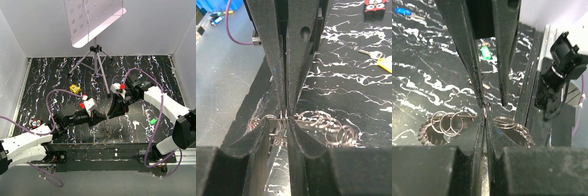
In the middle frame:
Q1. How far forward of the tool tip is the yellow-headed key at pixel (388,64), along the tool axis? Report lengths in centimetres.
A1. 20.8 centimetres or so.

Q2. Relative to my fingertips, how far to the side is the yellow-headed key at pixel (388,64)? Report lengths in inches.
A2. 9.6 inches right or so.

